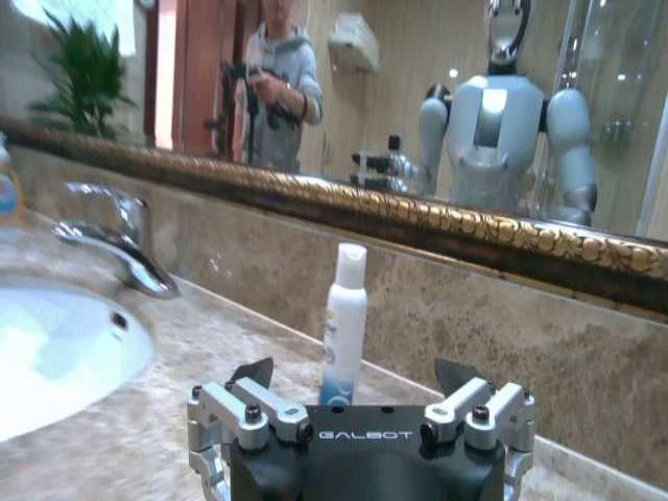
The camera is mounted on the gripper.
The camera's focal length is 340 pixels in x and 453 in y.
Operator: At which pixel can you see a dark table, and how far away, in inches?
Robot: I can't find the dark table in this picture.
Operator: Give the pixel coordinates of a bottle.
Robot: column 342, row 324
